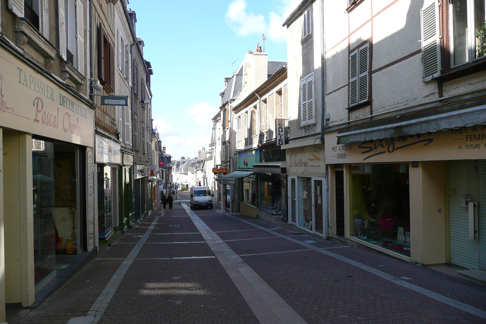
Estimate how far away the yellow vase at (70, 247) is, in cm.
836.7
